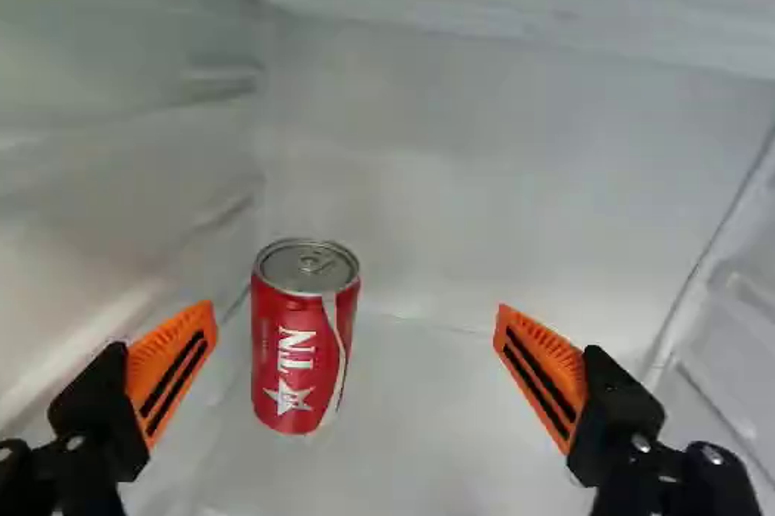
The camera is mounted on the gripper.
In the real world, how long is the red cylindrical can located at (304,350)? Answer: 11.0 cm
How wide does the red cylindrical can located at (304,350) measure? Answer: 5.3 cm
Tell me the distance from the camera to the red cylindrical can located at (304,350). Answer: 17.5 cm
